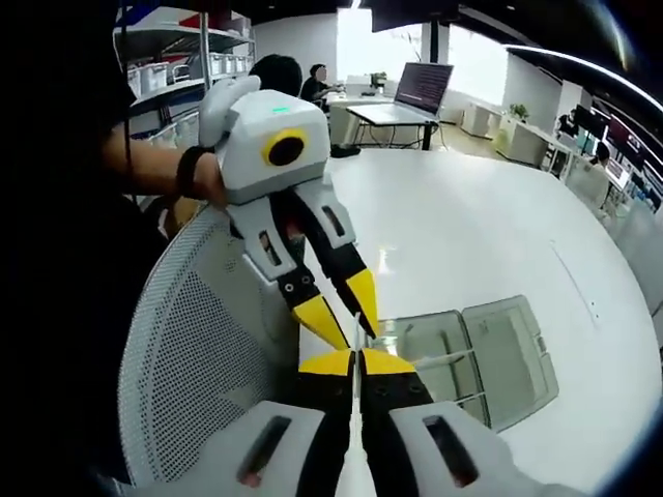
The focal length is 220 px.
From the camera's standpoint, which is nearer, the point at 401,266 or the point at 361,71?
the point at 401,266

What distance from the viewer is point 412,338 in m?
0.26

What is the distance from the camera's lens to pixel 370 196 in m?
0.48

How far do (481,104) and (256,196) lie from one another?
537.0cm

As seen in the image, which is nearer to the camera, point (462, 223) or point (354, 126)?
point (462, 223)

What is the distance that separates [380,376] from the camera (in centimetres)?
8.2

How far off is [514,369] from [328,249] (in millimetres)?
263

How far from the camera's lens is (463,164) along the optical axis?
647mm

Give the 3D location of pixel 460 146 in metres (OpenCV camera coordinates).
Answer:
(1.802, -1.720, 2.889)

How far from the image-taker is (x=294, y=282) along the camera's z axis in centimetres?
13.6

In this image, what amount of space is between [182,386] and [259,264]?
16.0 cm

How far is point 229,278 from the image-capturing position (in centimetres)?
22.2

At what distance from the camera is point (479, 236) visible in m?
0.39

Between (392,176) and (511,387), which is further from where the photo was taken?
(392,176)

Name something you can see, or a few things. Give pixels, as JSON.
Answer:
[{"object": "thin clear divider", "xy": [357, 329]}, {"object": "clear fixture", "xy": [471, 357]}]

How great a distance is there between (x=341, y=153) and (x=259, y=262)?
1.974 ft

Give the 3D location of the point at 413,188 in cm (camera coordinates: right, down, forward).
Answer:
(16.2, -15.9, 50.9)

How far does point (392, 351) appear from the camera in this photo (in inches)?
9.73
